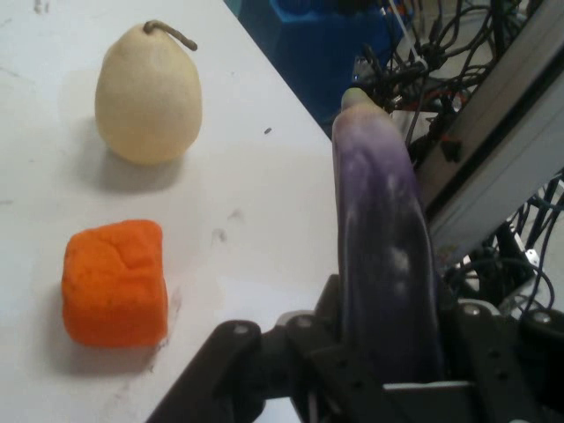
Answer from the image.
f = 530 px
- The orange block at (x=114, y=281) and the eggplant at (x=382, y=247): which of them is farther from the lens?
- The orange block
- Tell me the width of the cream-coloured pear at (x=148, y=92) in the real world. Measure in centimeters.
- ~6.1 centimeters
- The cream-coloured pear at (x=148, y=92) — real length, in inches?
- ~3.4 inches
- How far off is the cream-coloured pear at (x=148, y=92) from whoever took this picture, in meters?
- ~0.305 meters
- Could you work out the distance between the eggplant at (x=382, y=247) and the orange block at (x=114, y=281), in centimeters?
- ~14.5 centimeters
